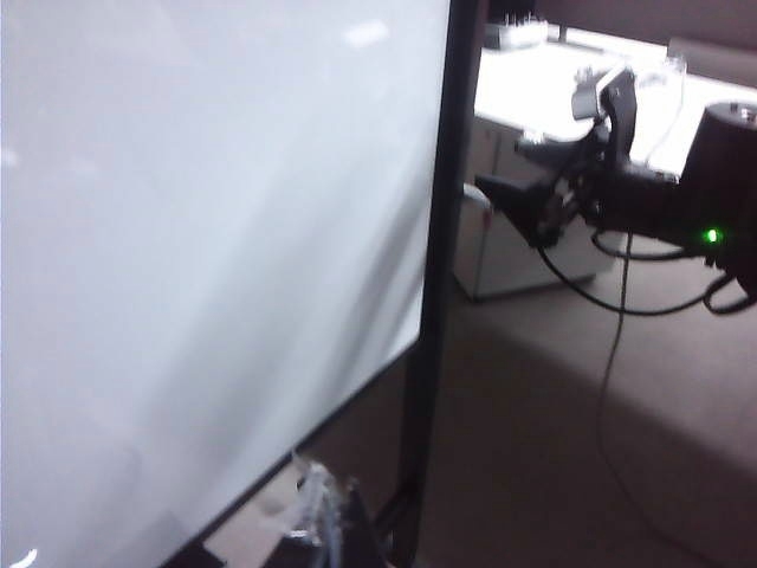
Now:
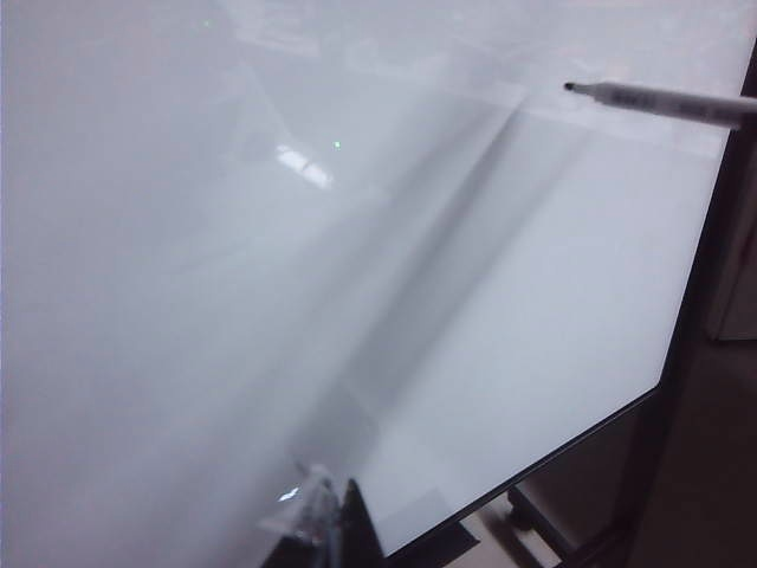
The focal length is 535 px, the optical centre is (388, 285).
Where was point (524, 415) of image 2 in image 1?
[271, 391]
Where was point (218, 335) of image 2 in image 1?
out of view
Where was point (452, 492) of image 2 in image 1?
[186, 509]
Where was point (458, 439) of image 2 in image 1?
[178, 438]
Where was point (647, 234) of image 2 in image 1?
[380, 157]
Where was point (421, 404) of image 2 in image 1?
[99, 399]
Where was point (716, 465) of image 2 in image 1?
[487, 410]
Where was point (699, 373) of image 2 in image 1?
[464, 328]
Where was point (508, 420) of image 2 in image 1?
[248, 400]
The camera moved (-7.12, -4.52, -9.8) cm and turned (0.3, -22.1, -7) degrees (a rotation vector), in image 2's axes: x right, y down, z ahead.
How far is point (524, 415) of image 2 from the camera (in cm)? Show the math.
In image 1: (271, 391)
Lens distortion: small
With the camera's turn undone = (271, 391) rotated by (-0.3, 22.1, 7) degrees = (467, 390)
Shift in x = 467 - 524 = -57 px
Pixels from centre = 467 - 388 = 79 px
Depth = (focal length × move right - pixels from centre × move ahead) / shift = (535 × (-7.12) - 79 × (-9.8)) / (-57) = (-3809.2 - (-774.2)) / (-57) = -3035 / (-57) = 53.2 cm
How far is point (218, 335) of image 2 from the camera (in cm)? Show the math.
In image 1: out of view, so can't triangulate
Estimated depth ≈ 31.6 cm
